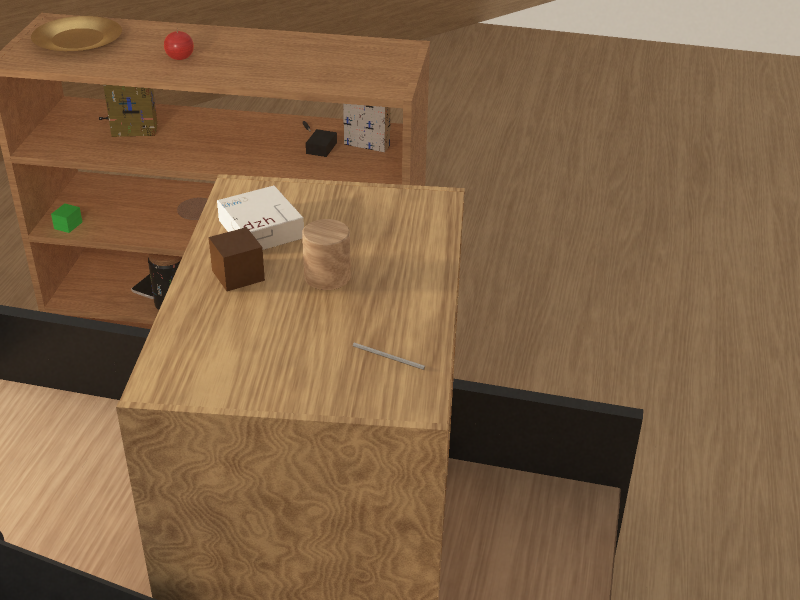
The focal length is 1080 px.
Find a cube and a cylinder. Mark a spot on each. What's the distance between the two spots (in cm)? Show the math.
Cube: at (236, 259), depth: about 107.8 cm
Cylinder: at (326, 254), depth: about 107.1 cm
Gap across the image: about 9.1 cm
Depth gap = 107.8 - 107.1 = 0.7 cm
Total distance = sqrt(gap across the image^2 + depth gap^2) = sqrt(9.1^2 + 0.7^2) = 9.1 cm
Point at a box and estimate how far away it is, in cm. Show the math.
Position in the image: (262, 216)
Opposite edges: (225, 228), (296, 210)
Apparent span = sqrt((296 - 225)^2 + (228 - 210)^2) = 73 px
Actual span: about 7.9 cm
Depth = focal length * actual span / apparent span = 1080 * 7.9 / 73 = 116.9 cm
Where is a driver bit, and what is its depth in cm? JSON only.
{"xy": [389, 356], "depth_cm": 101.1}
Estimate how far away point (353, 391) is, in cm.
97.5
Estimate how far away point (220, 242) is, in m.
1.091
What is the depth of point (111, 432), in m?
1.563
